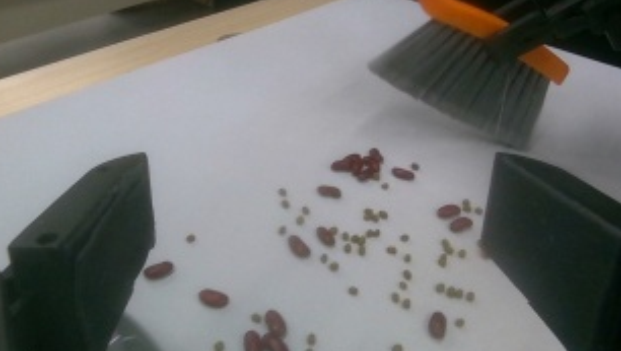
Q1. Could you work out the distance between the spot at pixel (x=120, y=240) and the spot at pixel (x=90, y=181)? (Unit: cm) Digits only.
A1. 1.3

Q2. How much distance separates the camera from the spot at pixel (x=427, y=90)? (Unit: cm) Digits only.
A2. 34.3

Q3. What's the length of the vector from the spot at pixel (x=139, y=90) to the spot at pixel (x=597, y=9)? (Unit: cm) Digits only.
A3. 33.8

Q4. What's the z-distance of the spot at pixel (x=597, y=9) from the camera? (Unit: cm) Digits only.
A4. 26.5

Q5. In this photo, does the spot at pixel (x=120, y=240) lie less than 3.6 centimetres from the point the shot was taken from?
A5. No.

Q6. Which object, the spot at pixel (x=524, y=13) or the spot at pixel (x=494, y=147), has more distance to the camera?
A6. spot at pixel (x=494, y=147)

